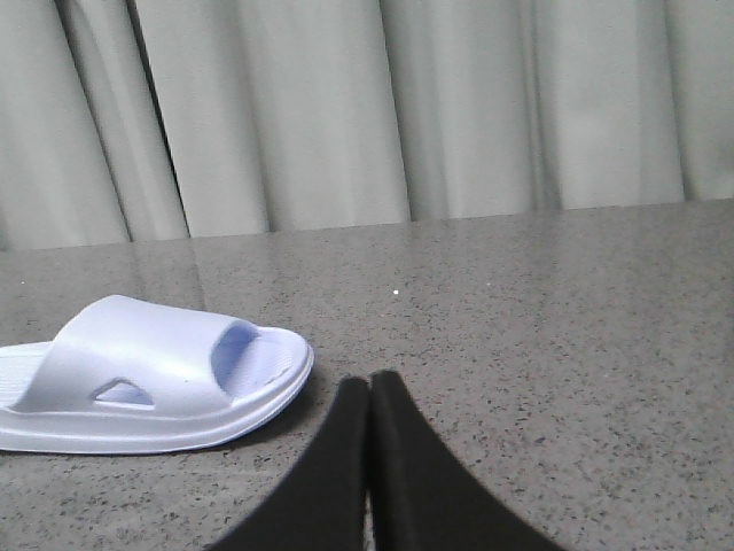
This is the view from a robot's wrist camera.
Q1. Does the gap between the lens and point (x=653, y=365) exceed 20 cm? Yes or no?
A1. yes

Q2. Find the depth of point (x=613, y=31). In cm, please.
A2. 56.3 cm

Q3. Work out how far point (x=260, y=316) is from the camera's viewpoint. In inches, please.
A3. 16.9 in

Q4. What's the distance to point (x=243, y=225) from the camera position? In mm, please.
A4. 667 mm

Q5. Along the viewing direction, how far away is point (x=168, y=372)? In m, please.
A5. 0.279 m

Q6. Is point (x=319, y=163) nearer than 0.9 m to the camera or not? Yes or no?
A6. yes

